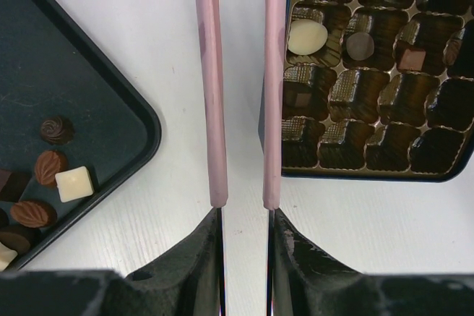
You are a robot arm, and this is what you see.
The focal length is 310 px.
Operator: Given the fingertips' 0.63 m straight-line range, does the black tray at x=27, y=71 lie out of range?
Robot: no
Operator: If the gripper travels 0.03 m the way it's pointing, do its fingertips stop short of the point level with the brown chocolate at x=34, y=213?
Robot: yes
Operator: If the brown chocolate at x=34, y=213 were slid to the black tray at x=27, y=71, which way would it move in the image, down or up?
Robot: up
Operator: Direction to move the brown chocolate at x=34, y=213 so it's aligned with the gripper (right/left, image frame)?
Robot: right
